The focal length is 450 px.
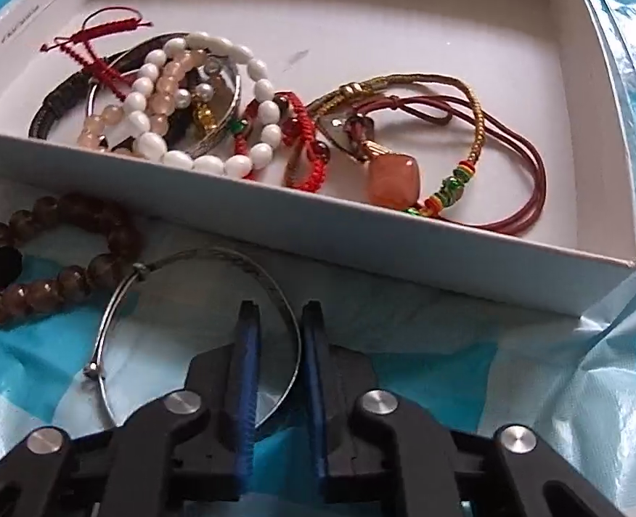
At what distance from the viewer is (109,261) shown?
13.2cm

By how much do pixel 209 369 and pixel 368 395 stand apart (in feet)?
0.117

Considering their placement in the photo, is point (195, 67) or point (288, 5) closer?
point (195, 67)

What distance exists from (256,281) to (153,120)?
0.066m

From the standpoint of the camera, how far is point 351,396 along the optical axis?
0.087 metres

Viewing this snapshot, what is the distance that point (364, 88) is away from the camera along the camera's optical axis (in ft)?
0.541

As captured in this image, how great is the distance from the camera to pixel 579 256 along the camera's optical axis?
0.309 ft

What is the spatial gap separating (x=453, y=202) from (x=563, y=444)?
80 millimetres

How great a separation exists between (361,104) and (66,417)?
13.8cm

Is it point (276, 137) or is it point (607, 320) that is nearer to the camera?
point (607, 320)

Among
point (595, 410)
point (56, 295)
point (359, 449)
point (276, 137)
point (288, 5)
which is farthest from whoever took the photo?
point (288, 5)

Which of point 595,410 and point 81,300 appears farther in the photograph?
point 81,300

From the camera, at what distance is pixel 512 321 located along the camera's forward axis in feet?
0.382

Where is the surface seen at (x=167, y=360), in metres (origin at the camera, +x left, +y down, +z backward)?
(0.040, 0.028, -0.115)

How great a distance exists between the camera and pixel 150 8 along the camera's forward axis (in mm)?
217

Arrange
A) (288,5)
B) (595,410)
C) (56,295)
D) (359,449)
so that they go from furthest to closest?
(288,5)
(56,295)
(595,410)
(359,449)

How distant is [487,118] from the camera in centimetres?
15.4

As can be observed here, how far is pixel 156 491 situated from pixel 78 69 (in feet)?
0.717

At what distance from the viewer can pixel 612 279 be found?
0.319 feet

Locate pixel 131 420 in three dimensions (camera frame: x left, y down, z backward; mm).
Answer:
(33, 30, -72)

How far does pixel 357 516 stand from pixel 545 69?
189 millimetres

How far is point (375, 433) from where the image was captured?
7.7 centimetres

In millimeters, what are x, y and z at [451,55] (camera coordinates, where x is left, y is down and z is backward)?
(-61, -88, -178)
